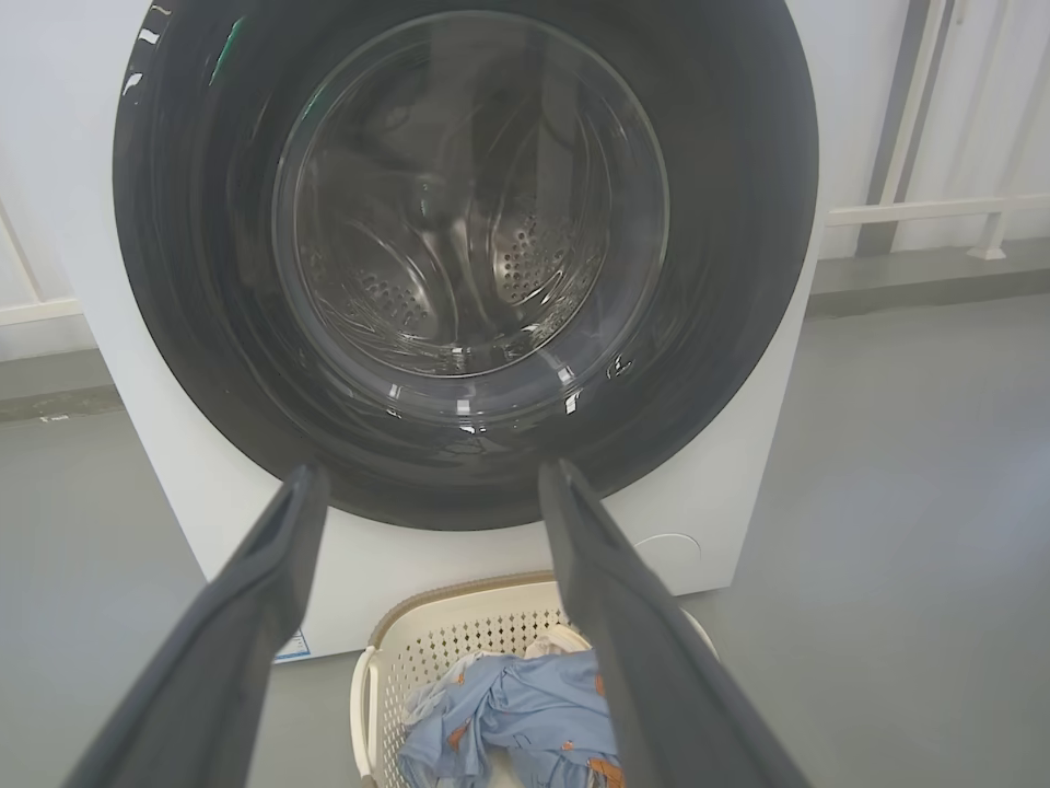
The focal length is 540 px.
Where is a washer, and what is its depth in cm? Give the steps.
Location: (432, 217)
Edge pixels: (92, 327), (797, 327)
Apparent size = 797 − 92 = 705 px
True size ≈ 57.5 cm
Distance from the camera = focal length × true size / apparent size = 540 × 57.5 / 705 = 44.0 cm
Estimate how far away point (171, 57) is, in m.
0.31
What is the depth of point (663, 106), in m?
0.36
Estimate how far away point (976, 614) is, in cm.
58.0
